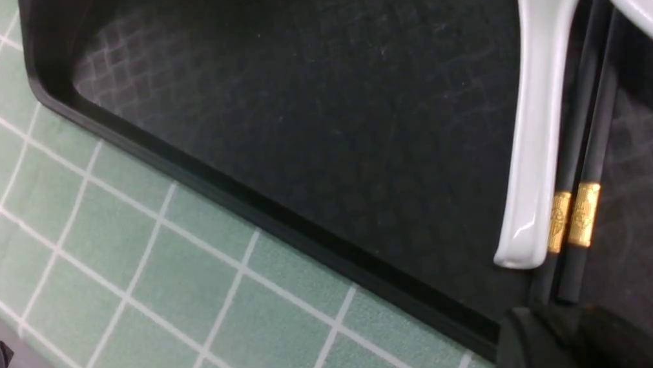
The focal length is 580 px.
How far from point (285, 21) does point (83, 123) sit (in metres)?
0.115

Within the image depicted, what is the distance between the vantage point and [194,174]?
0.265 metres

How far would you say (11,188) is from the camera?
324 mm

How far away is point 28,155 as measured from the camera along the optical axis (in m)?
0.322

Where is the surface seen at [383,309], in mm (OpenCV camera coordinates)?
(23, 50, 231)

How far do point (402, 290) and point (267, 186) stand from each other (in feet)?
0.251

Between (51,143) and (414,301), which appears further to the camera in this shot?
(51,143)

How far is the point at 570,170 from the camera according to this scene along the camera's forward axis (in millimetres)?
210

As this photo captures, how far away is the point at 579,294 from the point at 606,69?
0.266 ft

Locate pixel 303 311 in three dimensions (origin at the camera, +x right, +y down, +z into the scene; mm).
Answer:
(-9, 53, 244)

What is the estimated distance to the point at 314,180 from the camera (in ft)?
0.816

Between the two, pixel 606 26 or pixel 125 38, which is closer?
pixel 606 26

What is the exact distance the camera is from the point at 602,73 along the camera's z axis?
0.211 m

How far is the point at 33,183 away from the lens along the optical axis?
1.043ft

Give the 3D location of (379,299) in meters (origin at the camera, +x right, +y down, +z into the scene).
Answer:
(0.021, 0.046, 0.232)

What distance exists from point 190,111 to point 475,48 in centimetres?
13.3

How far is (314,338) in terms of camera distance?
0.788 ft

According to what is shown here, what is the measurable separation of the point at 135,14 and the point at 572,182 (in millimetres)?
225

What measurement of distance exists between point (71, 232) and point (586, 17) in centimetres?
25.6

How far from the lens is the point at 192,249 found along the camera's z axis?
0.271m

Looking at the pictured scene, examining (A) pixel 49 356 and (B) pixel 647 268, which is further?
(A) pixel 49 356
